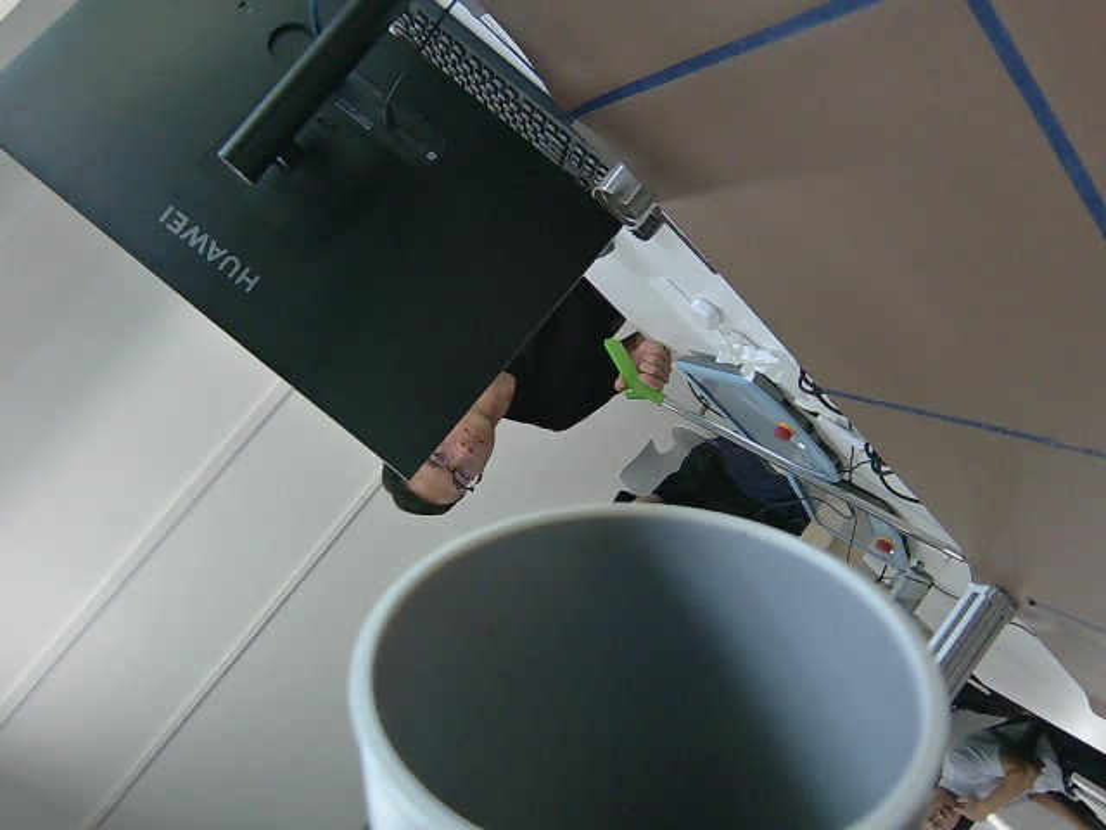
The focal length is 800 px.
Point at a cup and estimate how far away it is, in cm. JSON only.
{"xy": [619, 664], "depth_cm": 15.5}
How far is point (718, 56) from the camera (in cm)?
51.2
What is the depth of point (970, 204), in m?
0.470
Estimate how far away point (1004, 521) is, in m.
0.837
